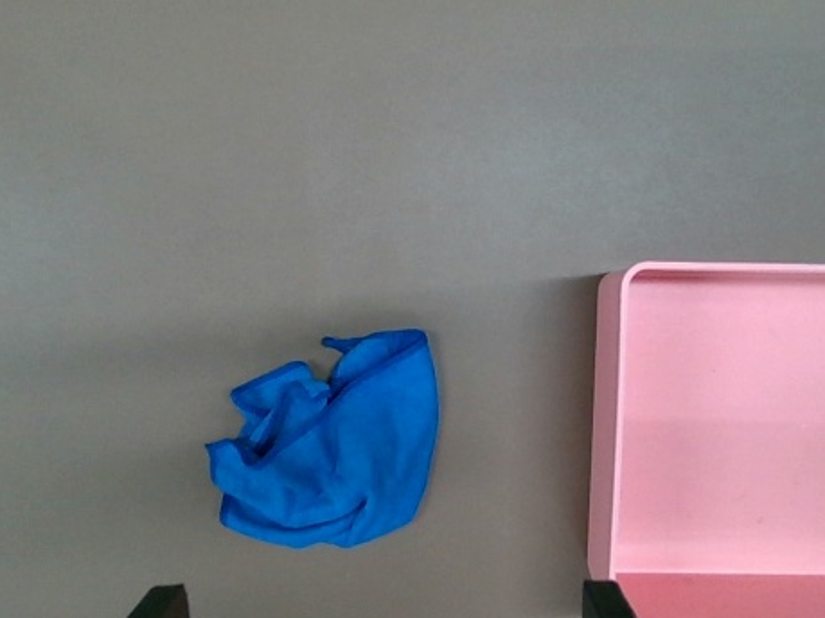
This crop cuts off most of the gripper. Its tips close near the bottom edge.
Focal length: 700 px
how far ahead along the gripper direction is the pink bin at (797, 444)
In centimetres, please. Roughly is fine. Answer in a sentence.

The along-axis distance from the fingertips to the pink bin at (797, 444) works out to 32 centimetres.

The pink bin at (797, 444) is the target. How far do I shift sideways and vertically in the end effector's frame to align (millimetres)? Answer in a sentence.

To line the gripper up with the pink bin at (797, 444) in its own frame, it should move 275 millimetres right and 50 millimetres down.

